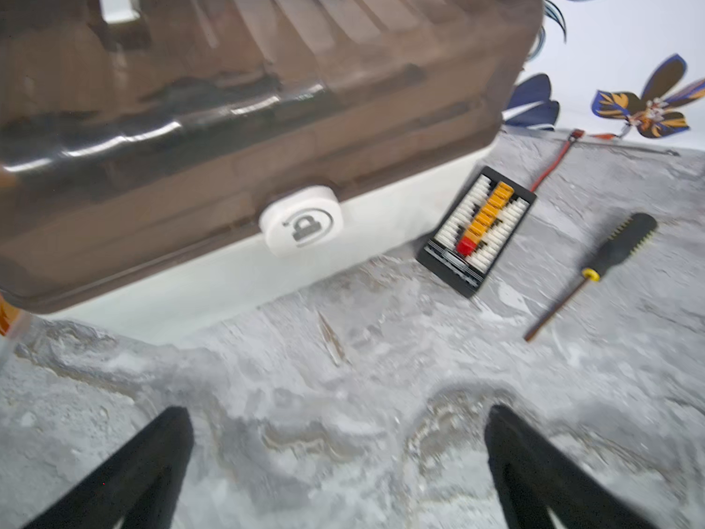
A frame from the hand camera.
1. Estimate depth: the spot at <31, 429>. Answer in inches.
9.9 inches
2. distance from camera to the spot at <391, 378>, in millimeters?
281 millimeters
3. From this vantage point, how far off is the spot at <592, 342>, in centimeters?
30.3 centimeters
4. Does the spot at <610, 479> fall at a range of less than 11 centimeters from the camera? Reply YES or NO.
NO
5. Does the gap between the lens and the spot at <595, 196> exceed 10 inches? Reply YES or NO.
YES
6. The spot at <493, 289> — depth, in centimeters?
31.9 centimeters
